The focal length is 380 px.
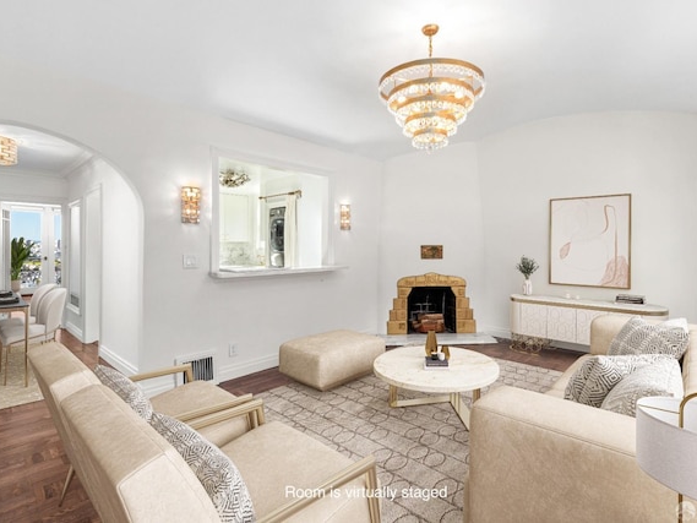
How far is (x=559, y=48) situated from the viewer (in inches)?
110

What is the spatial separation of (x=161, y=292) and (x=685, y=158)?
18.5 feet

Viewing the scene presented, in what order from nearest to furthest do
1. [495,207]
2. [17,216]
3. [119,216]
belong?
[119,216] → [495,207] → [17,216]

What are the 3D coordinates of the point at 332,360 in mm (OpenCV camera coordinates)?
(-138, 899, 3415)

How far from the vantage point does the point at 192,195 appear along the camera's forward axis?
3.58m

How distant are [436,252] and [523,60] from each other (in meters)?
3.05

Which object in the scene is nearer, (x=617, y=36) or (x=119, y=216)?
(x=617, y=36)

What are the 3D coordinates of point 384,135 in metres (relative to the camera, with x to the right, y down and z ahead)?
(0.45, -1.58, 4.70)

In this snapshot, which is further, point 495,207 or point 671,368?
point 495,207

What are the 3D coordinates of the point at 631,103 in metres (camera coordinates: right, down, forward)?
(3.07, -1.72, 3.93)

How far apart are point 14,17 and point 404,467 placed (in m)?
3.54

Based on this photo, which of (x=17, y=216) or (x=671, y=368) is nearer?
(x=671, y=368)

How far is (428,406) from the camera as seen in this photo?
312 centimetres

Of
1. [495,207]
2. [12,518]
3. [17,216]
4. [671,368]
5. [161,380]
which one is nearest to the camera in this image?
[671,368]

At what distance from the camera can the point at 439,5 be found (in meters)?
2.28

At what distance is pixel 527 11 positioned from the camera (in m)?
2.35

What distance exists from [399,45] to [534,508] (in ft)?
9.34

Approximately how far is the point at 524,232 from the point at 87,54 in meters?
5.06

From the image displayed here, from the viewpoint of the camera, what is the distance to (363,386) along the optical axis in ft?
11.7

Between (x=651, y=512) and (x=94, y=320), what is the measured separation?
628 cm

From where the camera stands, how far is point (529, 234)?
5.13 m

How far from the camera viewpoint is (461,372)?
8.82ft

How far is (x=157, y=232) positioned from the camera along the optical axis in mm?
3445
